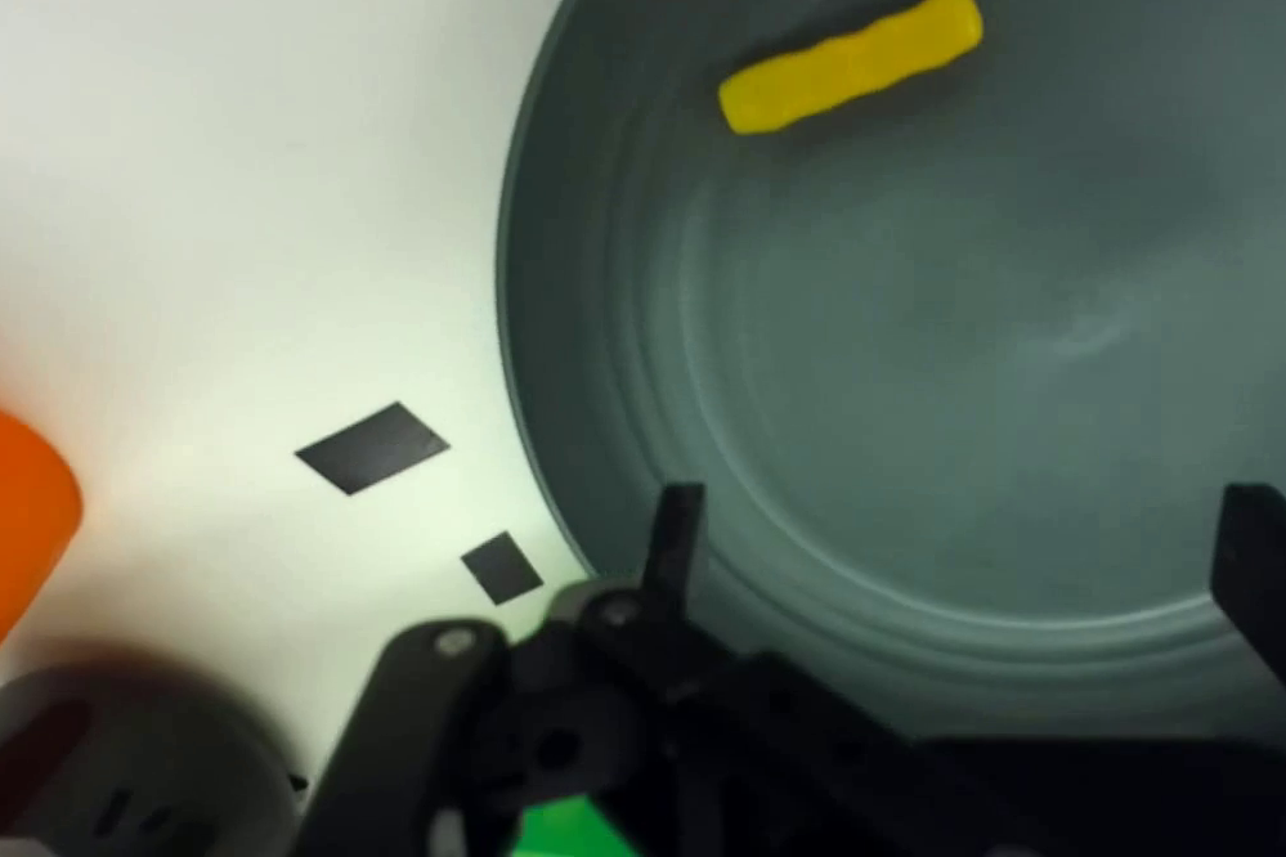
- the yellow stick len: 0.054 metres
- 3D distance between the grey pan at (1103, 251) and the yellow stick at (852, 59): 0.073 metres
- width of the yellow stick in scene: 0.012 metres
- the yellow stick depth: 0.189 metres
